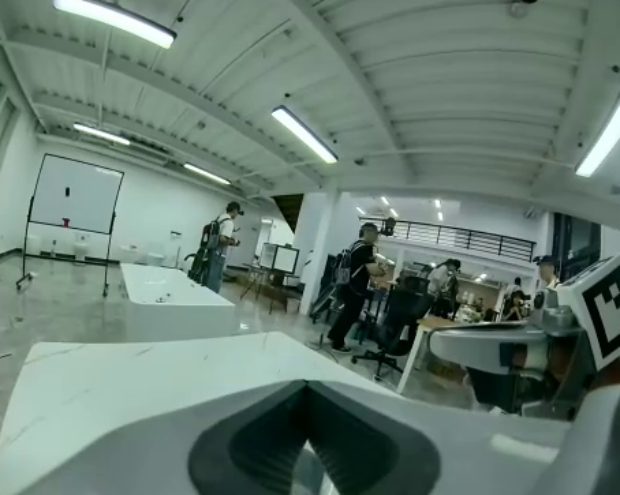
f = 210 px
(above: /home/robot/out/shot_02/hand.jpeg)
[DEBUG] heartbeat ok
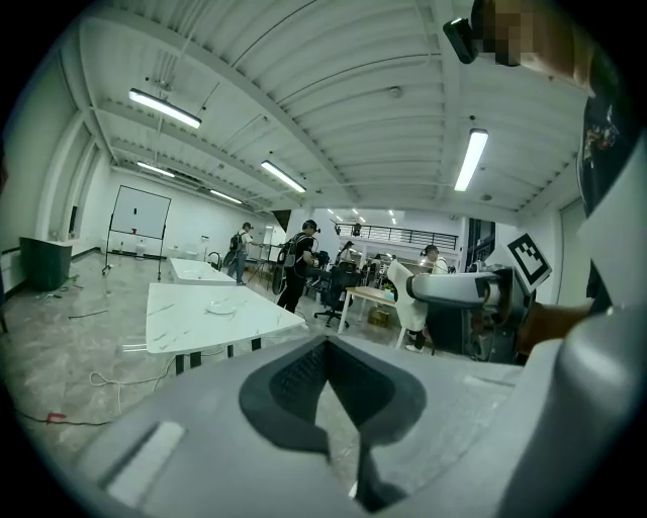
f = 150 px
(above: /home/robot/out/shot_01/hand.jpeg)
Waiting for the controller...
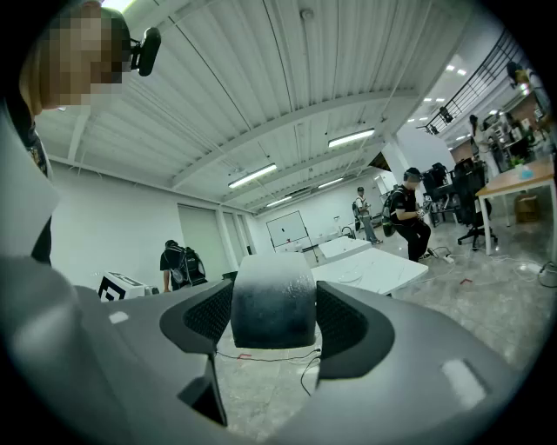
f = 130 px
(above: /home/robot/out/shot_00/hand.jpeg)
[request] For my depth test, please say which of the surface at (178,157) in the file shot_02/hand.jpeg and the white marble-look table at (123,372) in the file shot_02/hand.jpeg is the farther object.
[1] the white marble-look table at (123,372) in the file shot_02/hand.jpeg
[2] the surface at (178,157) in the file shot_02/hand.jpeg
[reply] 2
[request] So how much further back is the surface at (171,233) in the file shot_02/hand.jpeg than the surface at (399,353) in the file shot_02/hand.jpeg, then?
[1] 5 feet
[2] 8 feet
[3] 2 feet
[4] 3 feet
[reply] 2
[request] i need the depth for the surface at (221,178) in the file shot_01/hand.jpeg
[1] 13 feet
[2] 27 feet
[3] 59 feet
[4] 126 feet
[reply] 1
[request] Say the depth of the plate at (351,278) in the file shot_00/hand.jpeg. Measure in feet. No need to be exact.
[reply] 2 feet.
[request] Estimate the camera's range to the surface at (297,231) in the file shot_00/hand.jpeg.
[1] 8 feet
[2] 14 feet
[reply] 2
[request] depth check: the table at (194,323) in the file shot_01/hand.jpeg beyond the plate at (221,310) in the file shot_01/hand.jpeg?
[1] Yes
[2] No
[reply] 2
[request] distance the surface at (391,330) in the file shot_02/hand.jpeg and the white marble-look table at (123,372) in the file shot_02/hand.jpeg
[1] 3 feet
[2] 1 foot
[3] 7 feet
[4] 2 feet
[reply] 3
